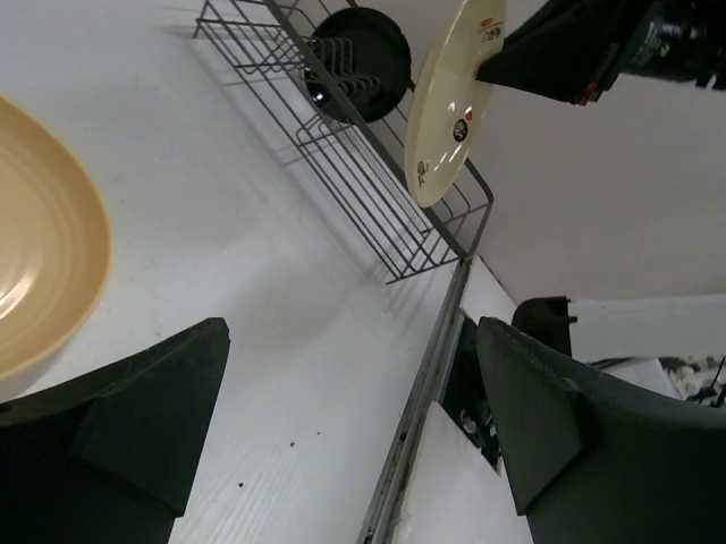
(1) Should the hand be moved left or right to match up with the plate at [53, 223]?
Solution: left
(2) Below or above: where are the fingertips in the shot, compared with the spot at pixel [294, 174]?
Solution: below
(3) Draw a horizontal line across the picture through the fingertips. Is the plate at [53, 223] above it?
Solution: yes
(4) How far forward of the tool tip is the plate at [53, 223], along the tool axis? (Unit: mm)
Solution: 117 mm
